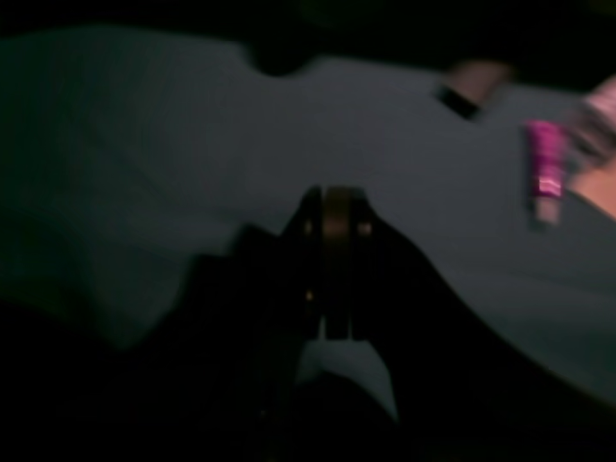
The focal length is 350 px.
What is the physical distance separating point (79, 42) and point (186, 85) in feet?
0.328

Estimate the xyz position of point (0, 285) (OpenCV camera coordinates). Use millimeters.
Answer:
(-209, 37, 261)

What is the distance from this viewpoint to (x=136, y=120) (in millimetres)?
291

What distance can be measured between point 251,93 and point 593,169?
27.7 centimetres

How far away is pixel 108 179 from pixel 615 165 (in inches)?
15.38

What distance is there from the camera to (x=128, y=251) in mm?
263

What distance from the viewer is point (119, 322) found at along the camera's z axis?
0.818ft

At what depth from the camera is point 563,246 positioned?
241 mm

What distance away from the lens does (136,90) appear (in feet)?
0.978

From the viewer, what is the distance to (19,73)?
305 millimetres

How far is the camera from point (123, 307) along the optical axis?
0.252m

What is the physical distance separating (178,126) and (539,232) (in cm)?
28.8

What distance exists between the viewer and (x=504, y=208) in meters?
0.251

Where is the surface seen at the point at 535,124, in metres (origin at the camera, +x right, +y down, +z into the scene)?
(0.180, -0.085, 0.260)

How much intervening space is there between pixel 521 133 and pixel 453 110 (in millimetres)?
57

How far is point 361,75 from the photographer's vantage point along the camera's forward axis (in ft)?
0.946

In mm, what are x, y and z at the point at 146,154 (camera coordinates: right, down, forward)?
(-122, -59, 283)

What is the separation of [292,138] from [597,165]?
239 millimetres
